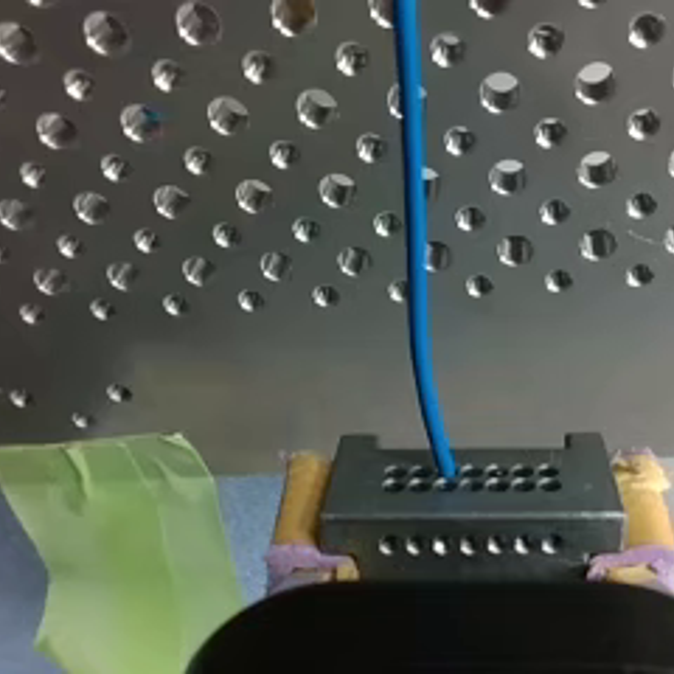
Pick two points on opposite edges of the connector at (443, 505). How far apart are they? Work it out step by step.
Real size ≈ 4.0 cm
Endpoints: (321, 505), (622, 505)
Size in the image = 622 - 321 = 301 px
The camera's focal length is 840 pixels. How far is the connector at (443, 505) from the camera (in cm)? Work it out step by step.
Depth = focal length * real size / size in the image = 840 * 4.0 / 301 = 11.2 cm
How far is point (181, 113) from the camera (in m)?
0.186
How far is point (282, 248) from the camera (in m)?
0.209
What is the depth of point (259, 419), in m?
0.250
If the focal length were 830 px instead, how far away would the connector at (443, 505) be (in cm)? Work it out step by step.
Depth = focal length * real size / size in the image = 830 * 4.0 / 301 = 11.0 cm
